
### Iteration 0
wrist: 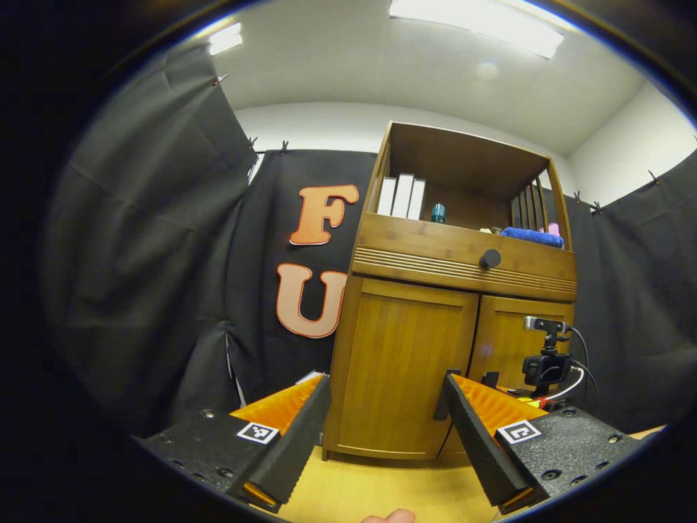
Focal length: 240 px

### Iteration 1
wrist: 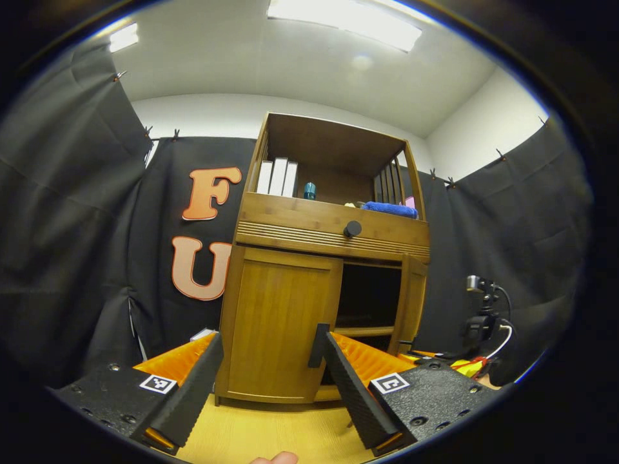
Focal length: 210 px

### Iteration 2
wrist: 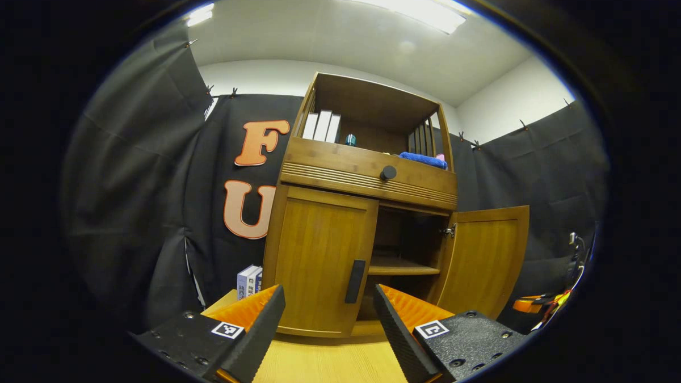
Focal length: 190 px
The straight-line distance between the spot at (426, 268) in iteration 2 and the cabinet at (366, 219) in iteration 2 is 0.305 m.
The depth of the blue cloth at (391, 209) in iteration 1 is 0.603 m.
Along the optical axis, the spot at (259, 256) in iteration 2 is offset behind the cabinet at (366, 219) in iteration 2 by 0.298 m.
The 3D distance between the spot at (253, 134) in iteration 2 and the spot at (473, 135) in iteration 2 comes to 2.406 m.
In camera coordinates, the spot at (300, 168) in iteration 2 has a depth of 0.466 m.
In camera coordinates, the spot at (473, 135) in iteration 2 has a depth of 1.773 m.
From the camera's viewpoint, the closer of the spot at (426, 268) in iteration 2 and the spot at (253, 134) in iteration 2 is the spot at (426, 268) in iteration 2.
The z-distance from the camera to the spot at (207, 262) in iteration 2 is 0.743 m.
